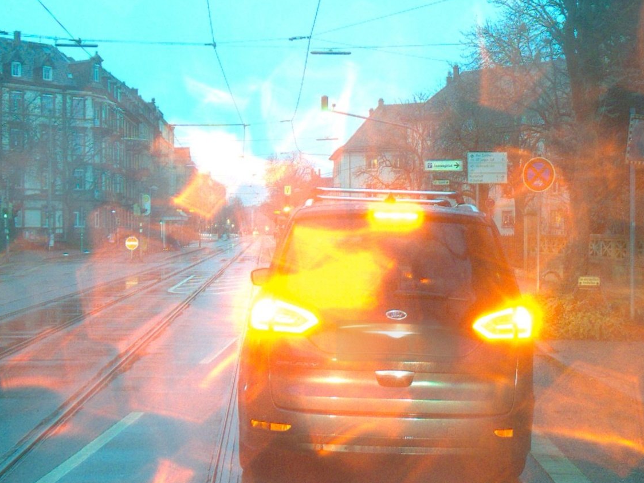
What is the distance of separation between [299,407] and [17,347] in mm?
8544

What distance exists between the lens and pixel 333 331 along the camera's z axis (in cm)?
512

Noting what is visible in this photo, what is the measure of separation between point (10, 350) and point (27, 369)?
199cm

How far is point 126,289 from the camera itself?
4671cm

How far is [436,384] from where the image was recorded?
510 centimetres

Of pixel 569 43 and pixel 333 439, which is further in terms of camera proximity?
pixel 569 43

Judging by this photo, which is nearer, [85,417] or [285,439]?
[285,439]

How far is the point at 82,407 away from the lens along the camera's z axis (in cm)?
838

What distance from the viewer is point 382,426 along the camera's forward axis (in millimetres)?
5066

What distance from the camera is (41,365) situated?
1097cm

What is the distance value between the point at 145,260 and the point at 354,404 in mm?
43010

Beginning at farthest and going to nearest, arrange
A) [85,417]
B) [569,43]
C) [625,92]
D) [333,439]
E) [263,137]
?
[263,137] > [625,92] > [569,43] > [85,417] > [333,439]

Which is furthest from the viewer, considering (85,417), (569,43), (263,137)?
(263,137)

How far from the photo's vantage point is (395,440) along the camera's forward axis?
16.5 feet

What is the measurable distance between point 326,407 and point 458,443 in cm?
76

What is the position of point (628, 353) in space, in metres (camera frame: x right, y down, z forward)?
(4.20, 1.46, 12.56)

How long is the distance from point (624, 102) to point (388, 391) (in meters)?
15.9

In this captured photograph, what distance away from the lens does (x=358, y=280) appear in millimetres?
5208

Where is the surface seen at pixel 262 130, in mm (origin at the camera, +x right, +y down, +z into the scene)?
(-3064, -5415, 47588)

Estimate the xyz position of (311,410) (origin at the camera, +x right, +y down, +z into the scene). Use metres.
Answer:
(-0.06, 0.90, 5.17)

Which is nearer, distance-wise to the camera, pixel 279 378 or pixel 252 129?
pixel 279 378

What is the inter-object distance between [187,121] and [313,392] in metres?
43.1

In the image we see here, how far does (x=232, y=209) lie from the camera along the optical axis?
47.7 m
